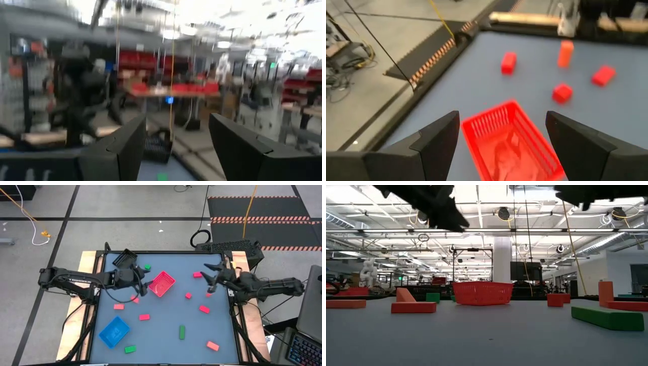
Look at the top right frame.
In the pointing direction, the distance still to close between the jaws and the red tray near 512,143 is 160 millimeters.
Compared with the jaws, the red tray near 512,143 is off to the right.
